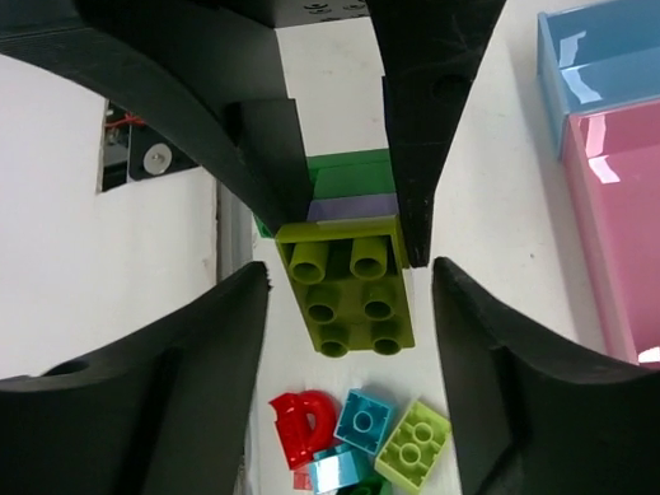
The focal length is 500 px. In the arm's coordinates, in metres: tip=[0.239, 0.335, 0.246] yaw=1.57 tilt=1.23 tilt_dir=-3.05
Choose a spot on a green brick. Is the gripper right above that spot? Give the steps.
Green brick: pixel (408, 457)
Spot straight below the gripper: (349, 271)
Offset right in the image ≈ -0.020 m (measured in the arm's xy plane; from this camera angle, the point appears right of the landing spot)
Offset up in the image ≈ -0.074 m
Image right, in the arm's axes = (cos(yaw), sin(yaw)) = (cos(1.57), sin(1.57)) = (0.001, 1.000)
Image up, in the arm's axes = (-sin(yaw), cos(yaw)) = (-1.000, 0.001)
Move = offset right × image right + offset up × image up = -0.020 × (0.001, 1.000) + (-0.074) × (-1.000, 0.001) = (0.074, -0.020) m
Target = tip + move = (0.239, 0.335) + (0.074, -0.020) = (0.313, 0.315) m
Length of the move = √(0.074² + (-0.020)²) = 0.077 m
Lined up (within 0.02 m)? 0.077 ≥ 0.02, so no
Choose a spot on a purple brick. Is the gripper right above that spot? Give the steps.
Purple brick: pixel (374, 205)
Spot straight below the gripper: (349, 271)
Offset right in the image ≈ 0.006 m
Offset up in the image ≈ 0.023 m
Image right, in the arm's axes = (cos(yaw), sin(yaw)) = (cos(1.57), sin(1.57)) = (0.001, 1.000)
Image up, in the arm's axes = (-sin(yaw), cos(yaw)) = (-1.000, 0.001)
Move = offset right × image right + offset up × image up = 0.006 × (0.001, 1.000) + 0.023 × (-1.000, 0.001) = (-0.023, 0.006) m
Target = tip + move = (0.239, 0.335) + (-0.023, 0.006) = (0.216, 0.341) m
Length of the move = √((-0.023)² + 0.006²) = 0.024 m
Lined up (within 0.02 m)? 0.024 ≥ 0.02, so no
